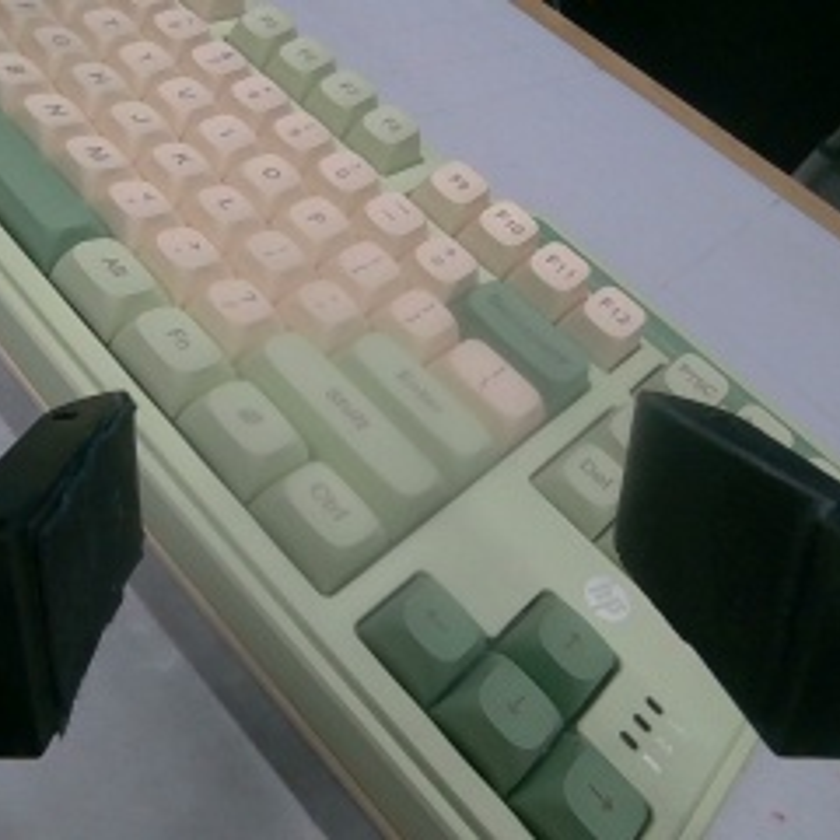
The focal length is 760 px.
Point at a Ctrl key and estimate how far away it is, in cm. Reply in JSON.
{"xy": [309, 509], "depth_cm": 14.3}
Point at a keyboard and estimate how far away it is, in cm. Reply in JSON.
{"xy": [194, 222], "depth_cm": 18.7}
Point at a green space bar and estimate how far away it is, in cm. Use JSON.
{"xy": [19, 183], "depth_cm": 17.4}
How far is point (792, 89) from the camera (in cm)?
140.9
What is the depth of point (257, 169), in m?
0.200
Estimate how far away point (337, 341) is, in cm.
17.4
